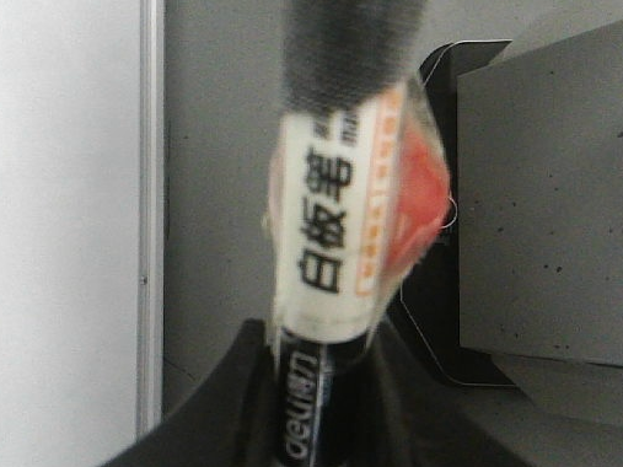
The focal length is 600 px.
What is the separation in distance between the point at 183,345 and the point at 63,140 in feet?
2.549

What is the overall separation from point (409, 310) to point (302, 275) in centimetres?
84.6

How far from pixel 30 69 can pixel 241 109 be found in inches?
29.72

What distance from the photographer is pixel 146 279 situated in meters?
0.371

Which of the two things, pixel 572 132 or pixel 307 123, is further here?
pixel 572 132

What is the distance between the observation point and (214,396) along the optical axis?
0.300 ft

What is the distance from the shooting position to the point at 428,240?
108mm

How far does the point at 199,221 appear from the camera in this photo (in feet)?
3.437

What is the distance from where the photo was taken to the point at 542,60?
645 millimetres

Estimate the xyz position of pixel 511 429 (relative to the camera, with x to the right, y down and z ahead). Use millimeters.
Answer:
(347, 340, 1050)

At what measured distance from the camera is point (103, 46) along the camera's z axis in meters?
0.338

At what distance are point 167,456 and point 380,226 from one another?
4.3 cm

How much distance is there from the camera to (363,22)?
0.074 meters

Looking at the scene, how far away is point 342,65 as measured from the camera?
3.01 inches

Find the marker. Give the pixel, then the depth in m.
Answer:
(336, 294), 0.093 m

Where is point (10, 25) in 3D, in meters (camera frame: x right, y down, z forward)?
(-0.144, -0.100, 0.292)

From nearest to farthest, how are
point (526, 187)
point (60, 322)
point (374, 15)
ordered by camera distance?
1. point (374, 15)
2. point (60, 322)
3. point (526, 187)
